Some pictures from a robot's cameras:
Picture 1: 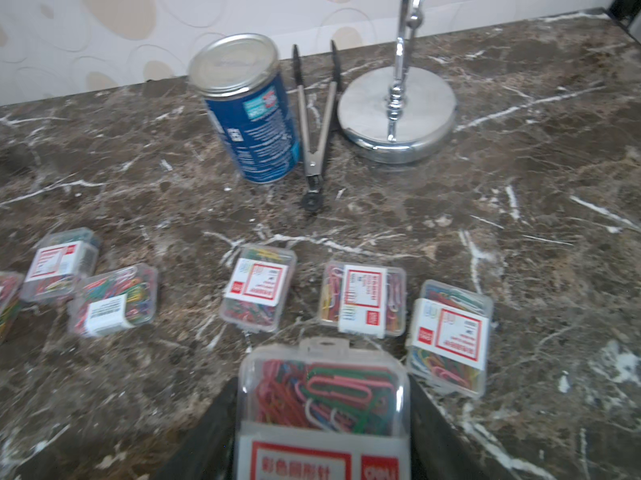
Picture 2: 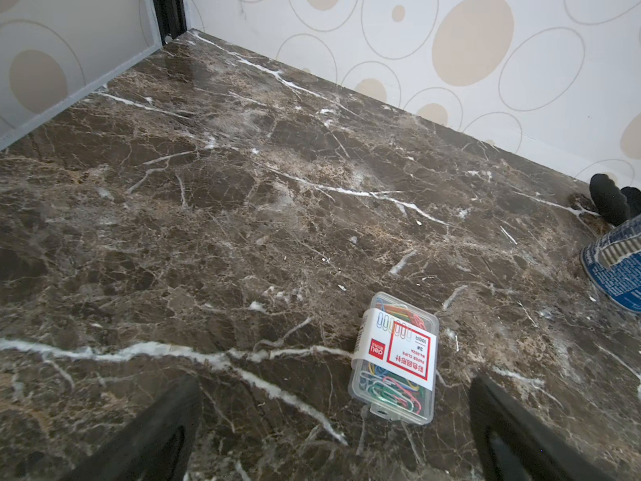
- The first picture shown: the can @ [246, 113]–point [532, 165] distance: 29.8 centimeters
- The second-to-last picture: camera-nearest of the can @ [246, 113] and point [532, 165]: The can @ [246, 113]
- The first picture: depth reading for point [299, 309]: 24.8 centimeters
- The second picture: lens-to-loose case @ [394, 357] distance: 17.3 centimeters
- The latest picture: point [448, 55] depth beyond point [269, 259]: 16.9 centimeters
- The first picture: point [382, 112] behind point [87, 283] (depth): 5.6 centimeters
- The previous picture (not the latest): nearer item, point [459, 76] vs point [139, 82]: Point [459, 76]
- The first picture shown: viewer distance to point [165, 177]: 34.7 centimeters
